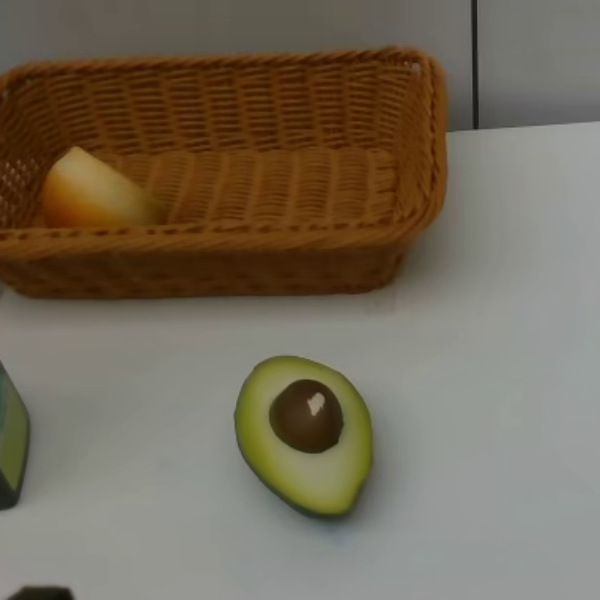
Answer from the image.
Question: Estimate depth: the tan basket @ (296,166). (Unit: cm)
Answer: 66.2 cm

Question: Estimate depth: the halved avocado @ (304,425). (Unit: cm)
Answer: 44.1 cm

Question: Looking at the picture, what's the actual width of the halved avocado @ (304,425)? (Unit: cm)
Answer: 7.1 cm

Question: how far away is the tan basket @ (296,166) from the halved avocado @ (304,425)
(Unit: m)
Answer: 0.282 m

